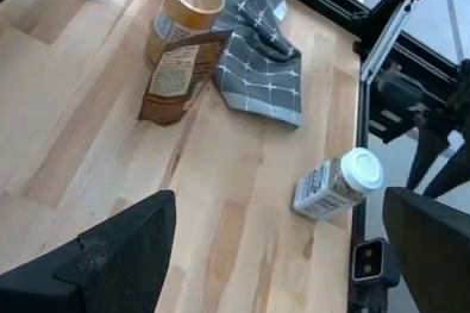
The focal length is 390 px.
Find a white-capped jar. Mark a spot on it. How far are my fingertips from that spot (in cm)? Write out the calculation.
Where the fingertips would meet: at (276, 205), depth ≈ 11.0 cm
White-capped jar: at (336, 185), depth ≈ 39.1 cm
Forward = object depth - fingertip depth = 39.1 - 11.0 = 28.1 cm
Right of the fingertips ≈ 8.7 cm
Down from the fingertips ≈ 2.9 cm
Straight-line distance = √(forward² + right² + down²) = √(28.1² + 8.7² + 2.9²) = 29.6 cm
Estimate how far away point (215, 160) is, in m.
0.443
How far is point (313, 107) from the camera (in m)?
0.563
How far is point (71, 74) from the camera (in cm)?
41.2
